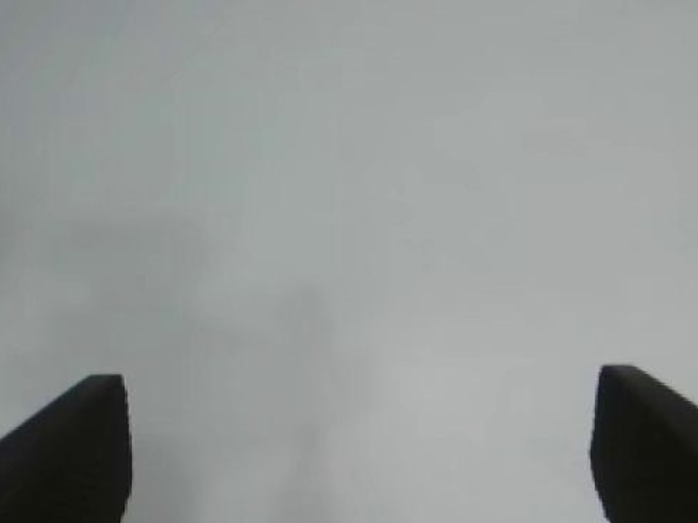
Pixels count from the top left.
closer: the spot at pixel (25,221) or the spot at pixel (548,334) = the spot at pixel (548,334)
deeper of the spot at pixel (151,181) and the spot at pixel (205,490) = the spot at pixel (151,181)
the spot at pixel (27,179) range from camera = 18.0 in
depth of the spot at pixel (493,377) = 14.6 in
